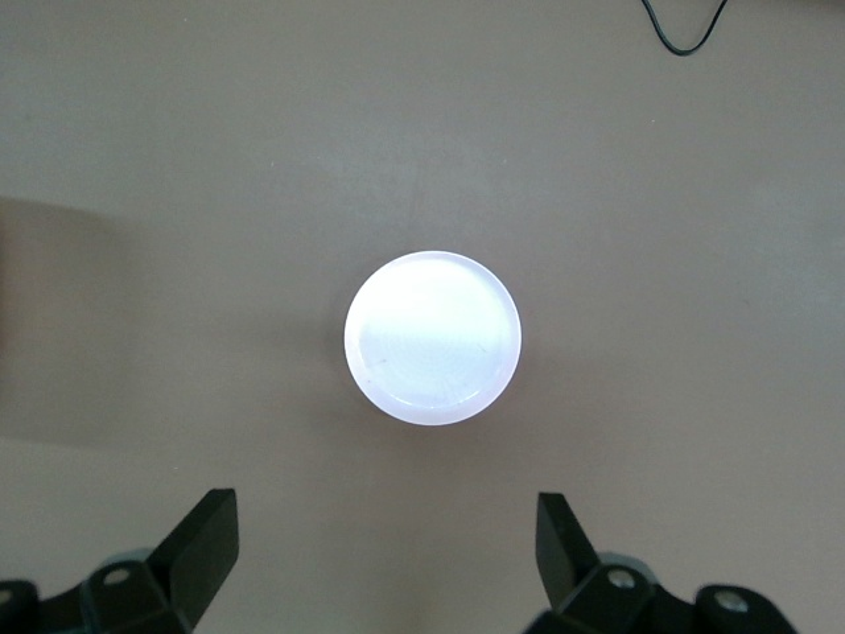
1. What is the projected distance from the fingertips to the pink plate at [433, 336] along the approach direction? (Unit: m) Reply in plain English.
0.386 meters along the approach axis.
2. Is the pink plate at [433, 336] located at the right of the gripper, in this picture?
Yep
